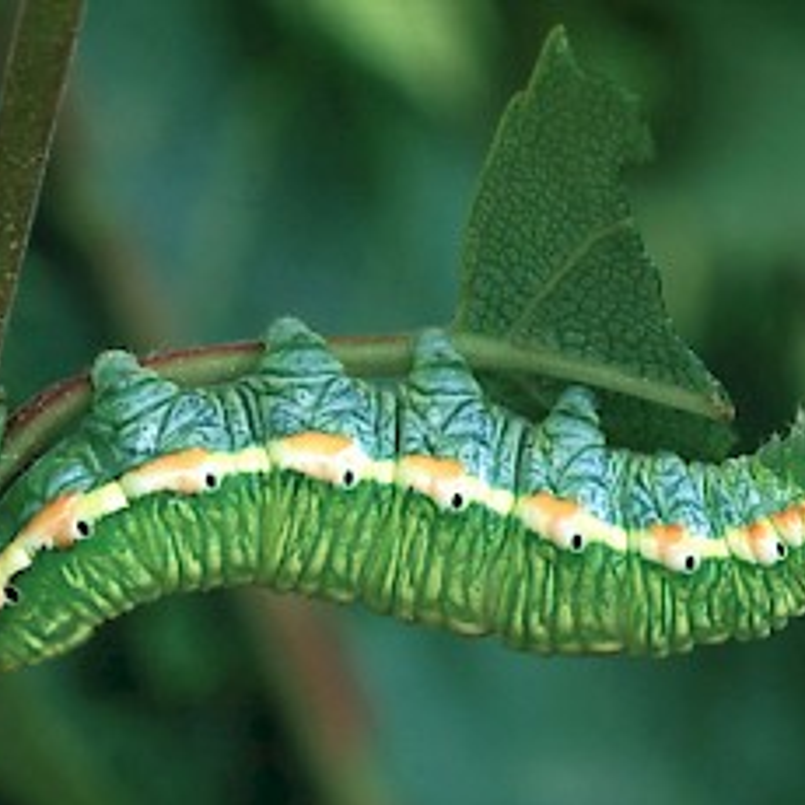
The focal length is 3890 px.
[INFO] estimated depth of the green leaf at (579, 257): 15 centimetres.
[INFO] the spot at (201, 467) depth: 16 centimetres.
[INFO] range to the spot at (498, 502): 17 centimetres.
[INFO] camera range to the spot at (719, 586): 17 centimetres.
